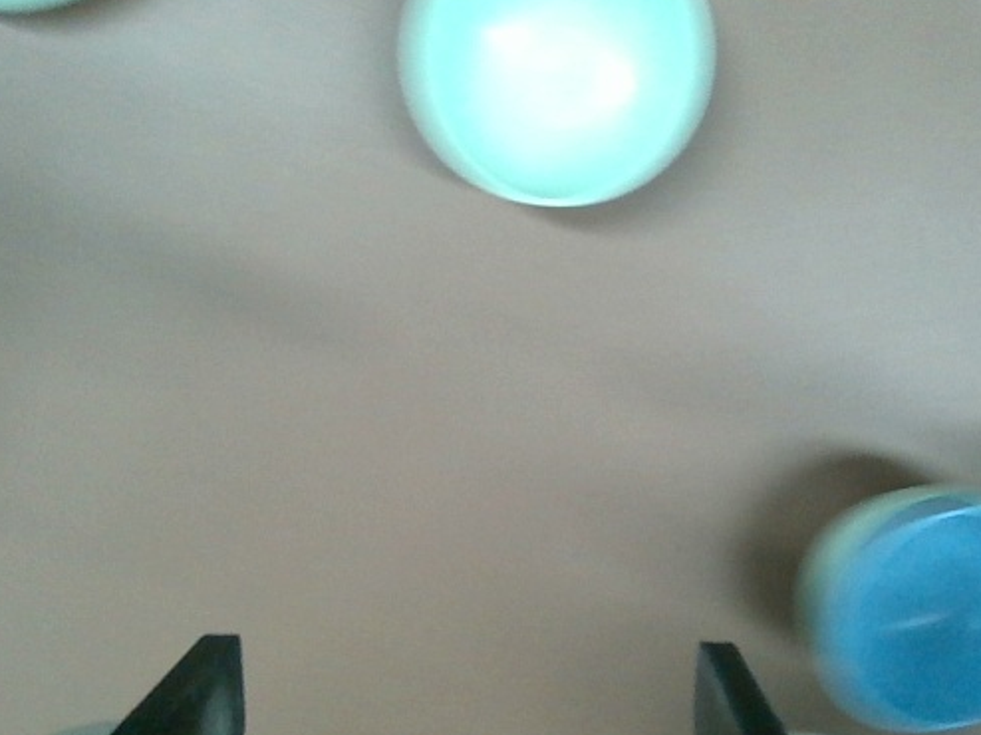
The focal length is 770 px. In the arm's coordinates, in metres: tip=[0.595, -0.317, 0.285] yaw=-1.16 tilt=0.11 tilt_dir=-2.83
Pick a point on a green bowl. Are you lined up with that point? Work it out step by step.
Green bowl: pixel (560, 56)
Going straight down, the gripper lands at: (506, 400)
Offset right in the picture: about 0.033 m
Offset up in the picture: about 0.186 m
Picture right, in the arm's axes = (cos(yaw), sin(yaw)) = (cos(-1.16), sin(-1.16)) = (0.399, -0.917)
Picture up, in the arm's axes = (-sin(yaw), cos(yaw)) = (0.917, 0.399)
Move = offset right * picture right + offset up * picture up = 0.033 * (0.399, -0.917) + 0.186 * (0.917, 0.399) = (0.184, 0.044) m
Goal = tip + move = (0.595, -0.317) + (0.184, 0.044) = (0.779, -0.273) m
Length of the move = sqrt(0.184^2 + 0.044^2) = 0.189 m
Lined up (within 0.02 m)? 0.189 >= 0.02, so no
